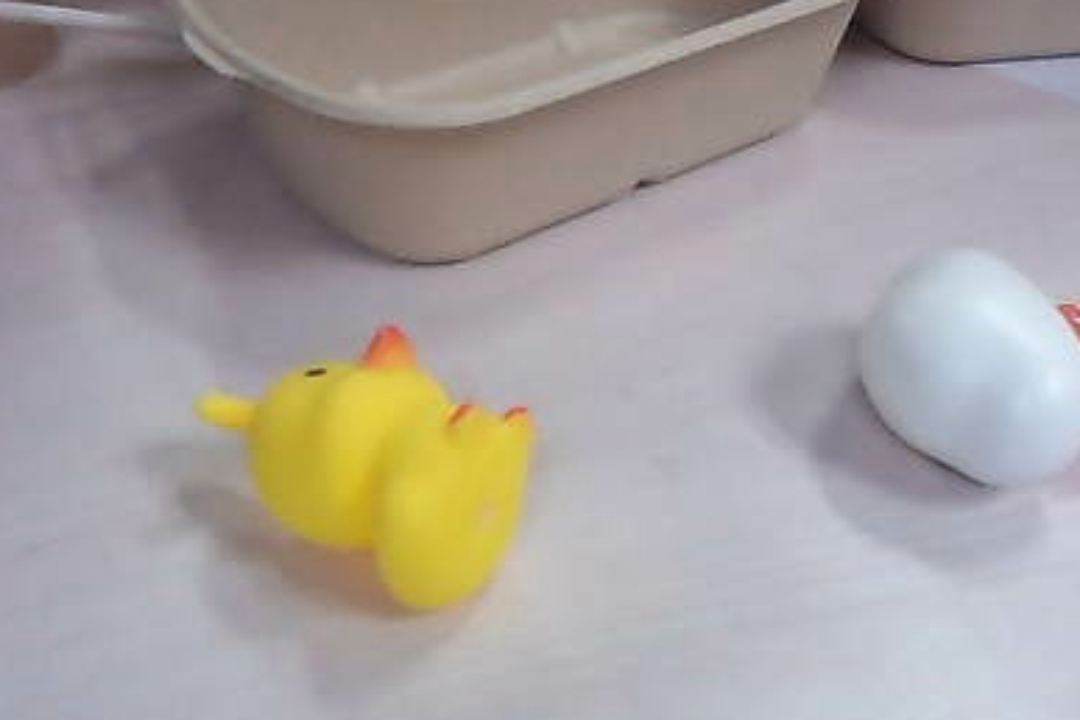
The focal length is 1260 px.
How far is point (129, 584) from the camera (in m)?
0.232
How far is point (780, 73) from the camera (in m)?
0.329
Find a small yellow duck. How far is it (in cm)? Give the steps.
Position in the image: (366, 459)
Edge pixels: (276, 380), (510, 538)
Apparent size = √((510 − 276)² + (538 − 380)²) = 282 px
Physical size ≈ 5.0 cm
Distance from the camera = focal length × physical size ÷ apparent size = 1260 × 5.0 ÷ 282 = 22.3 cm
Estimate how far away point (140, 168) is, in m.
0.327
